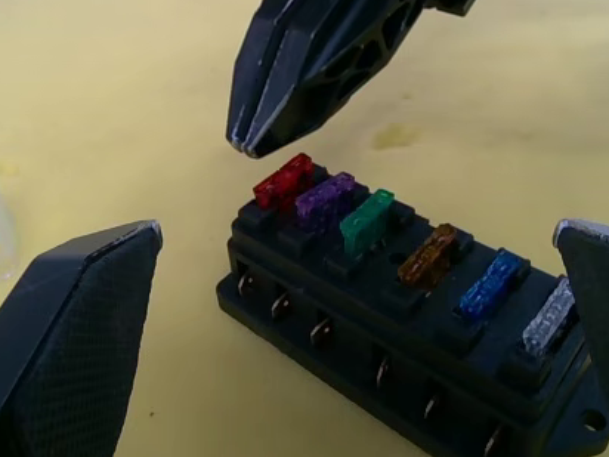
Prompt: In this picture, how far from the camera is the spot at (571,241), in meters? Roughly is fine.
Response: 0.10 m

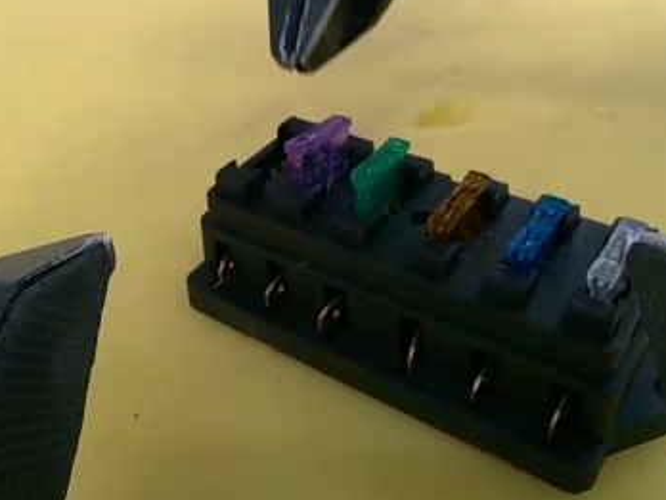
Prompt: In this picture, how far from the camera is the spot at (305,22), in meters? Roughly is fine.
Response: 0.14 m

